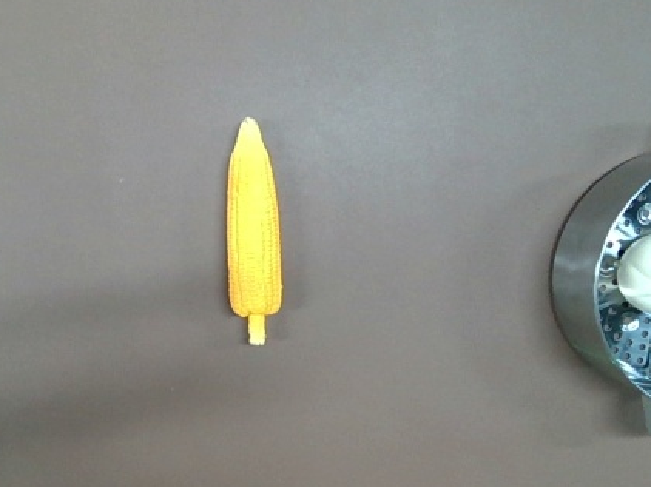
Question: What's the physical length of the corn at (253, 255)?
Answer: 0.209 m

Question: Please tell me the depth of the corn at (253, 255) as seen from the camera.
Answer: 0.536 m

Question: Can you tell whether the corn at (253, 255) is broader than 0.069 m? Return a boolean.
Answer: false

